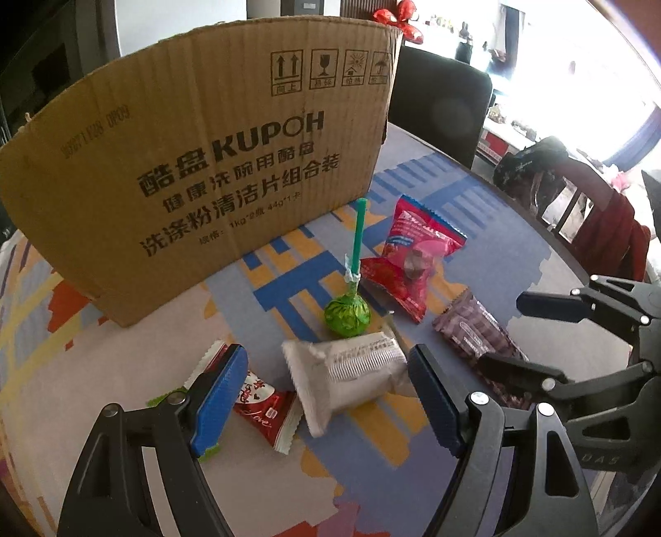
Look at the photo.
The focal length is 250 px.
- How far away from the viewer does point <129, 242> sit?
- 100 millimetres
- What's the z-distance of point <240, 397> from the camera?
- 109 millimetres
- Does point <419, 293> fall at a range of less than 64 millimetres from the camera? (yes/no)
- no
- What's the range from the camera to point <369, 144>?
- 164 millimetres
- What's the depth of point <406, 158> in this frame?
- 266 millimetres
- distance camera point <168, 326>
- 144 millimetres
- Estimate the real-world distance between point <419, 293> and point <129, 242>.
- 173 millimetres
